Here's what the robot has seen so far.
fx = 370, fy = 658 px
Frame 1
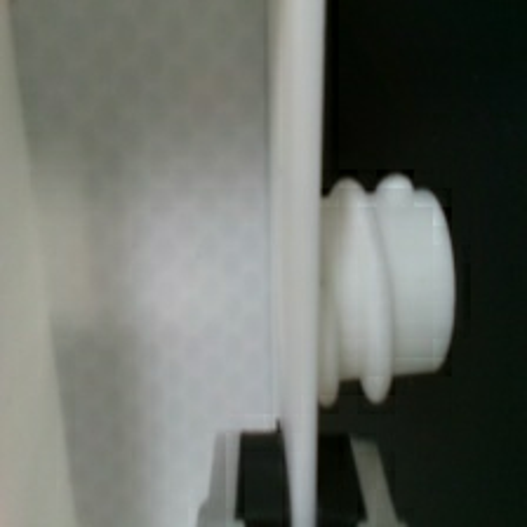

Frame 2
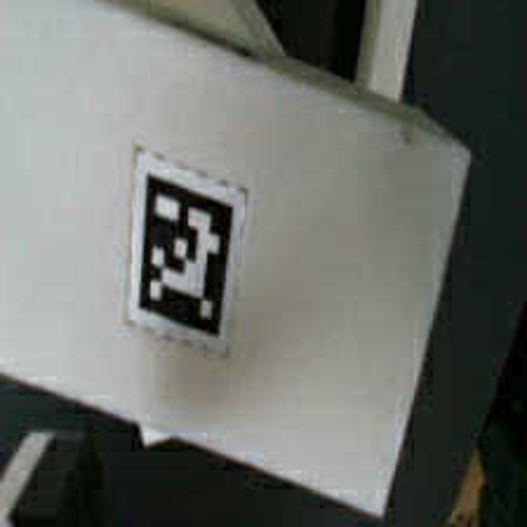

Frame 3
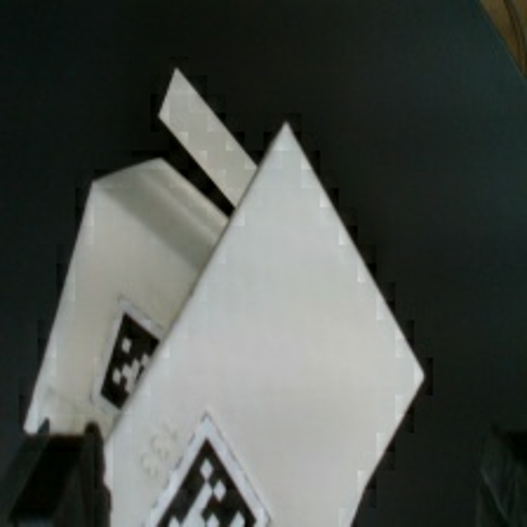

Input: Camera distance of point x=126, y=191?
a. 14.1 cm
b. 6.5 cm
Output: a
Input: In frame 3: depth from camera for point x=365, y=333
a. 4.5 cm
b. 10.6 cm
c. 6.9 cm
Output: b
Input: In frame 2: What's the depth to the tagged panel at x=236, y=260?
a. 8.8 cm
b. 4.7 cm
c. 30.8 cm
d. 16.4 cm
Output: a
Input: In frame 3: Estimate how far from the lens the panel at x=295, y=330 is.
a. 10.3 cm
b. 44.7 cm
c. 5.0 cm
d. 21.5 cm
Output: a
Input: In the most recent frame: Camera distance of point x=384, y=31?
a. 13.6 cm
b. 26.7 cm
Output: b
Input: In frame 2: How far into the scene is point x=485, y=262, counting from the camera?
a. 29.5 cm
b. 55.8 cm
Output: a
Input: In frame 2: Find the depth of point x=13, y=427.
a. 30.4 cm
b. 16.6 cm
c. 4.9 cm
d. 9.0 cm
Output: a
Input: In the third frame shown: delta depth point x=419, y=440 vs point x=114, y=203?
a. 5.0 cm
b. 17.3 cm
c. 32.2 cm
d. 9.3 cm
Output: b
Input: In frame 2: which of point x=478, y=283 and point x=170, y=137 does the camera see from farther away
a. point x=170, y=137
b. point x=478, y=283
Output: b
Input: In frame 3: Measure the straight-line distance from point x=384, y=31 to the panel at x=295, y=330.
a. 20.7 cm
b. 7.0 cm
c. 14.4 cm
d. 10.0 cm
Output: a
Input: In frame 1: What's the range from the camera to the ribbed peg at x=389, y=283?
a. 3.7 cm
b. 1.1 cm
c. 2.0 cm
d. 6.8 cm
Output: d
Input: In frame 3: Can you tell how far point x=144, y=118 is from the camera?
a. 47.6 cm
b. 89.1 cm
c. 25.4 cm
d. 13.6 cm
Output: c
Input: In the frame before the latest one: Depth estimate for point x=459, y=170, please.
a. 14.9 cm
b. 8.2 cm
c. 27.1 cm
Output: b
